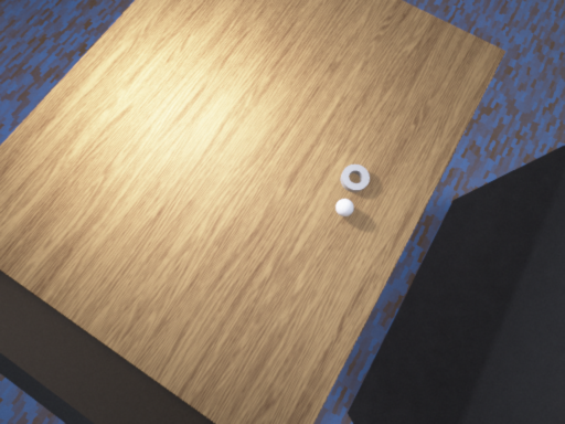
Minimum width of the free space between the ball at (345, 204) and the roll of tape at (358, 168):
28 millimetres
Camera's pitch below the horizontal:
76°
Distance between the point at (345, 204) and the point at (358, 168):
103 millimetres
